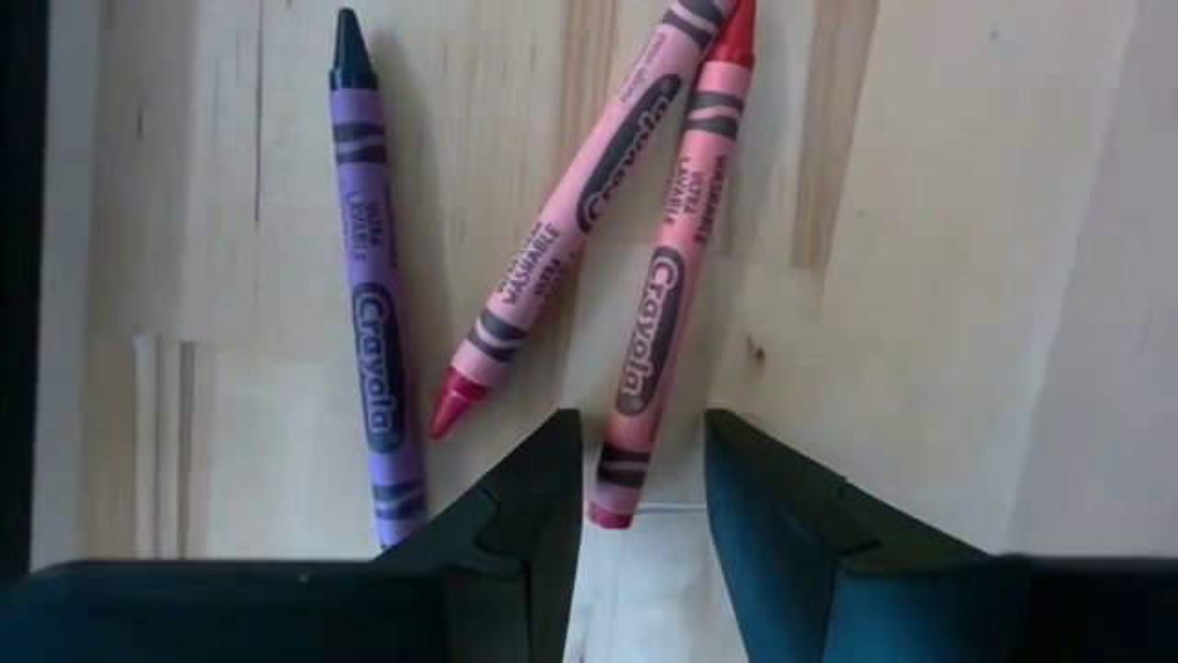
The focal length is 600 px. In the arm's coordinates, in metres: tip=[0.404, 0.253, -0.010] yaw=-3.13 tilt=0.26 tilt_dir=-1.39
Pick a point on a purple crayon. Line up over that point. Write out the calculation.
Purple crayon: pixel (358, 113)
Where the gripper would land: (648, 440)
Error right in the image ≈ -0.047 m
Error up in the image ≈ 0.057 m
Image right, in the arm's axes = (cos(yaw), sin(yaw)) = (cos(-3.13), sin(-3.13)) = (-1.000, -0.012)
Image up, in the arm's axes = (-sin(yaw), cos(yaw)) = (0.012, -1.000)
Move = error right × image right + error up × image up = -0.047 × (-1.000, -0.012) + 0.057 × (0.012, -1.000) = (0.048, -0.056) m
Target = tip + move = (0.404, 0.253) + (0.048, -0.056) = (0.452, 0.197) m
Distance to move = √(0.048² + (-0.056)²) = 0.074 m
Lined up to begin with (within 0.02 m)? 0.074 ≥ 0.02, so no
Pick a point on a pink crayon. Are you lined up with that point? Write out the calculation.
Pink crayon: pixel (726, 74)
Where the gripper would land: (648, 440)
Error right in the image ≈ 0.012 m
Error up in the image ≈ 0.062 m
Image right, in the arm's axes = (cos(yaw), sin(yaw)) = (cos(-3.13), sin(-3.13)) = (-1.000, -0.012)
Image up, in the arm's axes = (-sin(yaw), cos(yaw)) = (0.012, -1.000)
Move = error right × image right + error up × image up = 0.012 × (-1.000, -0.012) + 0.062 × (0.012, -1.000) = (-0.011, -0.062) m
Target = tip + move = (0.404, 0.253) + (-0.011, -0.062) = (0.393, 0.191) m
Distance to move = √((-0.011)² + (-0.062)²) = 0.063 m
Lined up (within 0.02 m)? 0.063 ≥ 0.02, so no
